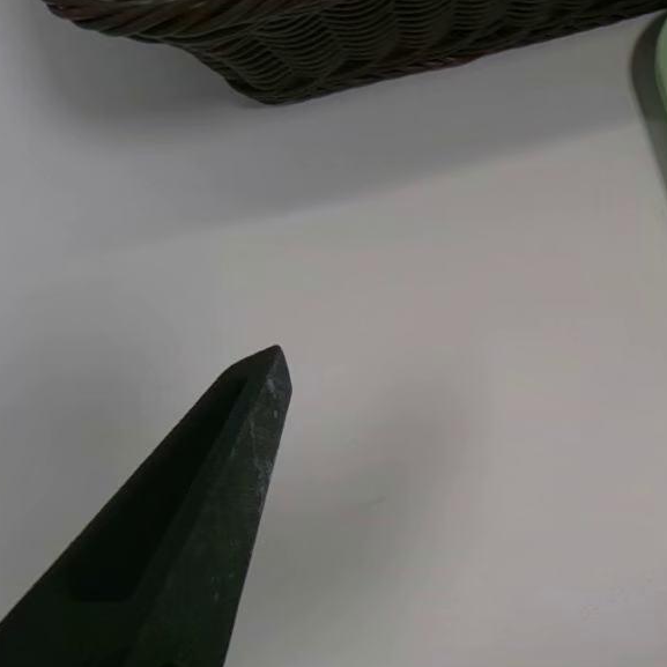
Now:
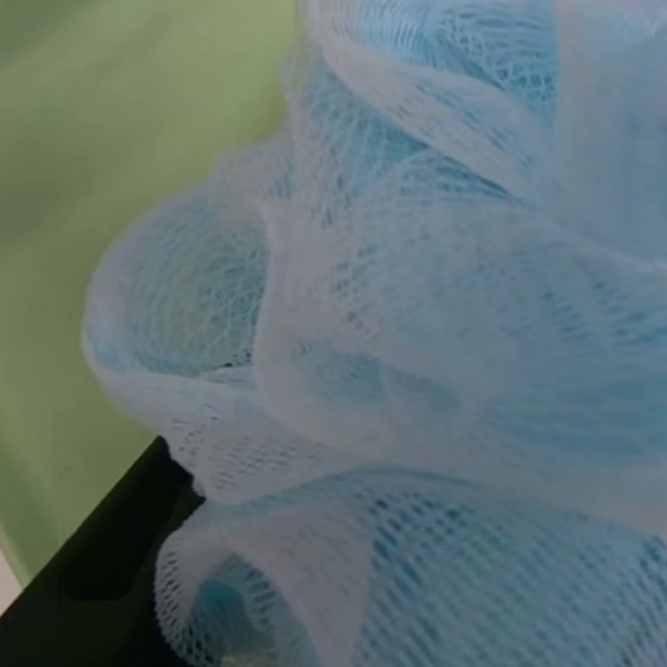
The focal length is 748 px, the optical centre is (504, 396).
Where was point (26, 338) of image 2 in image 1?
out of view
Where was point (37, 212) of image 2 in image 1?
out of view
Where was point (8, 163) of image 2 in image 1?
out of view
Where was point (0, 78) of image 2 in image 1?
out of view
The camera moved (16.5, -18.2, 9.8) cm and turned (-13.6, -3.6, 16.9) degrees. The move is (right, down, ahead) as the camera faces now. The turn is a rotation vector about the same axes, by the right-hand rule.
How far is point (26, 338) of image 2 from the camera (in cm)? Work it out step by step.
Match in image 1: out of view, so can't triangulate
Estimated depth: about 16.5 cm
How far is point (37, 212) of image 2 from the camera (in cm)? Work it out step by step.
Match in image 1: out of view, so can't triangulate
Estimated depth: about 16.4 cm
